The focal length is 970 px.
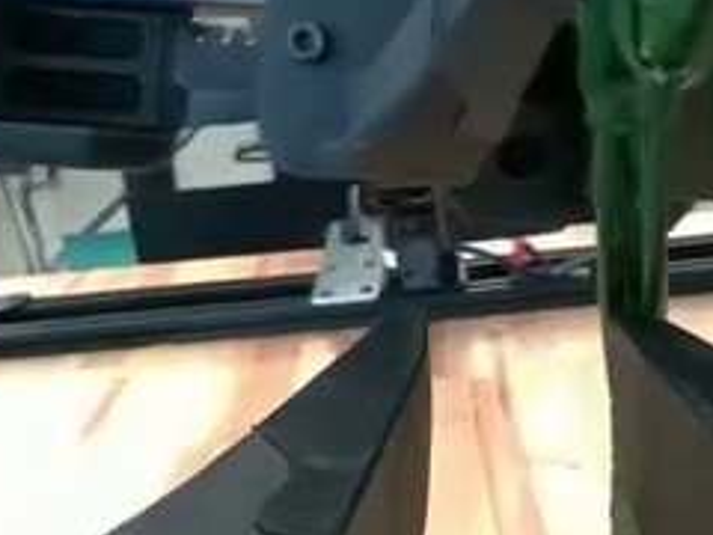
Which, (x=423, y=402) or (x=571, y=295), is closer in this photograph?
(x=423, y=402)

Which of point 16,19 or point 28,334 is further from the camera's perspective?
point 28,334

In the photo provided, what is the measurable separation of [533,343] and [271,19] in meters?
0.565

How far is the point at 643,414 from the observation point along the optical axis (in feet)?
0.303

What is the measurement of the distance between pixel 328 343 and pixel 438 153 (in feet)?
1.980

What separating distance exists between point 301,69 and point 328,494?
0.245ft

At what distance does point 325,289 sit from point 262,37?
0.625m

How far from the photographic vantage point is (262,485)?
6.7cm

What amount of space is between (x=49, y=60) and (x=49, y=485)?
18.50 inches

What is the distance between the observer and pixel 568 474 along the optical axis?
1.713 feet

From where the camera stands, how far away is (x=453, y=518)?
49.9 centimetres

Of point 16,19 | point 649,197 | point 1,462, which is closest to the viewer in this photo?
point 649,197

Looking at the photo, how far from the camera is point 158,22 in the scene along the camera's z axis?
0.154 meters

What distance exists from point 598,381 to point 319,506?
567mm

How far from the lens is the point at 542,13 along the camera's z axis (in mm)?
85

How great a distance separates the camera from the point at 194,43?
15.1cm

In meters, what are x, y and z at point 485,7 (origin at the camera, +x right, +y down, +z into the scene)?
(0.012, -0.024, 0.086)

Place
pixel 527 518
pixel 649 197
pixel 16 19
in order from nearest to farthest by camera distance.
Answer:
pixel 649 197 < pixel 16 19 < pixel 527 518

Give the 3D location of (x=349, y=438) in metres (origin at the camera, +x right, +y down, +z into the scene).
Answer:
(0.000, 0.013, 0.074)

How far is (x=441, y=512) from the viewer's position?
0.503 m

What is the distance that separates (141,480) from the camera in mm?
575

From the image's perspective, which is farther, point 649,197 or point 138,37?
point 138,37

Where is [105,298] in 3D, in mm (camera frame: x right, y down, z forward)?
(-201, 24, 803)
